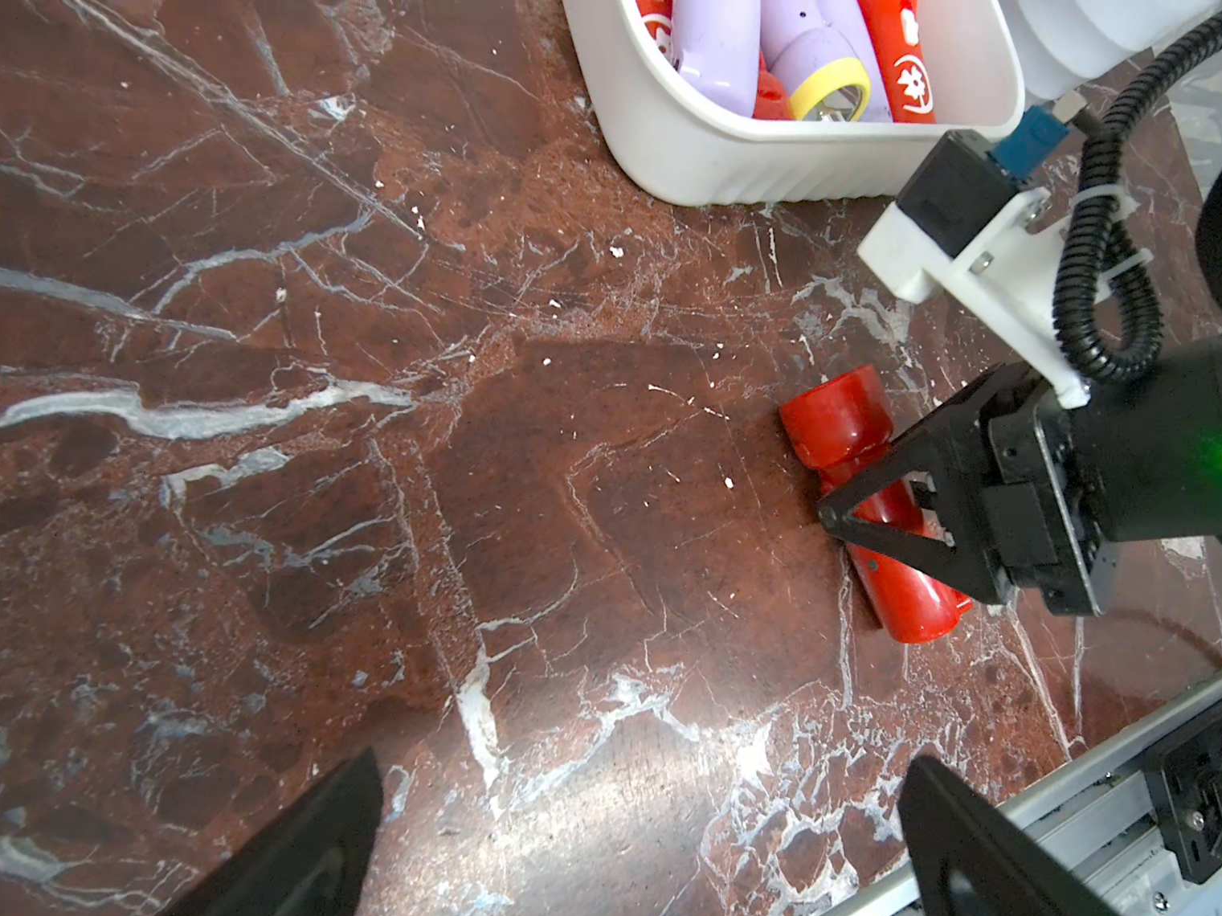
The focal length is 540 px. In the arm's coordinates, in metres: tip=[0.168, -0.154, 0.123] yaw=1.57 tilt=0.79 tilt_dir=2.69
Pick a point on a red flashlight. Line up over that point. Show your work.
Red flashlight: pixel (838, 416)
Spot straight below the gripper: (510, 694)
Gap right in the image ≈ 0.137 m
Gap up in the image ≈ 0.109 m
Image right, in the arm's axes = (cos(yaw), sin(yaw)) = (cos(1.57), sin(1.57)) = (0.001, 1.000)
Image up, in the arm's axes = (-sin(yaw), cos(yaw)) = (-1.000, 0.001)
Move = gap right × image right + gap up × image up = 0.137 × (0.001, 1.000) + 0.109 × (-1.000, 0.001) = (-0.109, 0.137) m
Target = tip + move = (0.168, -0.154) + (-0.109, 0.137) = (0.059, -0.017) m
Length of the move = √((-0.109)² + 0.137²) = 0.175 m
Lined up before the move (within 0.02 m)? 0.175 ≥ 0.02, so no
